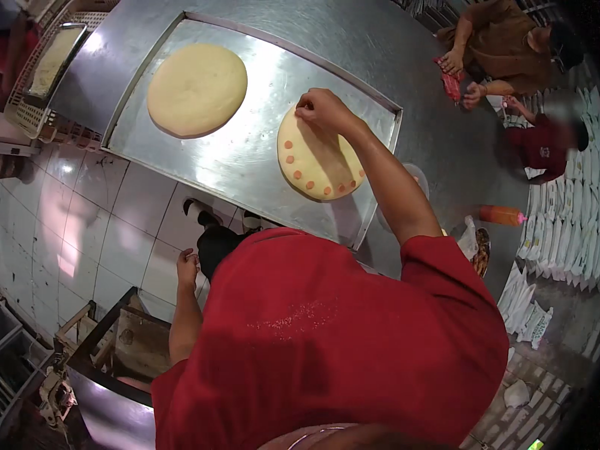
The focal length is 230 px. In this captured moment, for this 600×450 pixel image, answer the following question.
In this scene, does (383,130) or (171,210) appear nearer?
(383,130)

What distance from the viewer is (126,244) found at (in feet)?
3.905

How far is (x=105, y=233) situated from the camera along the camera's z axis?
1142mm

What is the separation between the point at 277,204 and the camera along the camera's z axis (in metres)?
0.538

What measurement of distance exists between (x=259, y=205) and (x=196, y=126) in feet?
0.770

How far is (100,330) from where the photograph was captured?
75.6cm

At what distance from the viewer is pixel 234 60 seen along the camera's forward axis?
42.3 cm

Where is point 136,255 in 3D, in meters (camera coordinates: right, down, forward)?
(-1.057, 0.206, 1.221)

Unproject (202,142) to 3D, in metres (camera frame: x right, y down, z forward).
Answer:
(-0.220, -0.189, 0.470)

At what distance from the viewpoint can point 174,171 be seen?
45.6 cm

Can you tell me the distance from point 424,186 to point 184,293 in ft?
2.329

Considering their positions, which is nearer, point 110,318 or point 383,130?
point 383,130

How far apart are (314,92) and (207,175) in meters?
0.296

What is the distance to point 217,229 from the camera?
871mm

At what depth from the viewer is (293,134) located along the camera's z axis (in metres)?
0.491

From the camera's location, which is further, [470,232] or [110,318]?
[110,318]

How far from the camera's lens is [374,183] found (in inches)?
15.75

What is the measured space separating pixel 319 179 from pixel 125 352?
1534 millimetres

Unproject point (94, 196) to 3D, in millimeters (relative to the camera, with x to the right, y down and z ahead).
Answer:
(-1344, -181, 1067)

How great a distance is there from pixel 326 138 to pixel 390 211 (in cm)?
23.3

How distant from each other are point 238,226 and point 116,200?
2.761 ft
